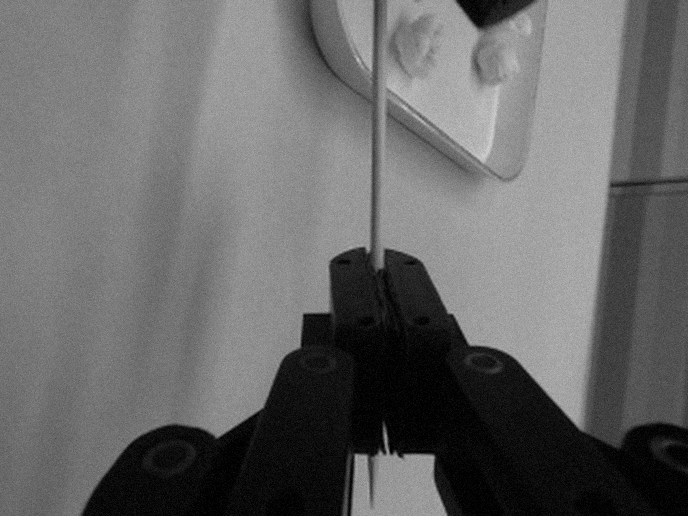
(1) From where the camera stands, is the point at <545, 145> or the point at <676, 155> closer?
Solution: The point at <545, 145>, by the look of it.
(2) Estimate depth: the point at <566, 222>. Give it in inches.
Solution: Somewhere near 13.7 in.
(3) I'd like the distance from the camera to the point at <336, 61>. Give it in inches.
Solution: Around 6.0 in.
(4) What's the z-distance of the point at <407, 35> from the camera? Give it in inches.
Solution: Looks like 6.9 in.
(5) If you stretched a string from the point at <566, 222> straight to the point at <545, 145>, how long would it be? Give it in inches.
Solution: Approximately 2.7 in.
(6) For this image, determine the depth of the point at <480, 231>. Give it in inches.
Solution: About 9.8 in.
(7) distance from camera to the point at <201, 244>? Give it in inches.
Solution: 5.0 in from the camera.
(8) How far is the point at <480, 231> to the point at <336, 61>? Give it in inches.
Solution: My estimate is 5.2 in.
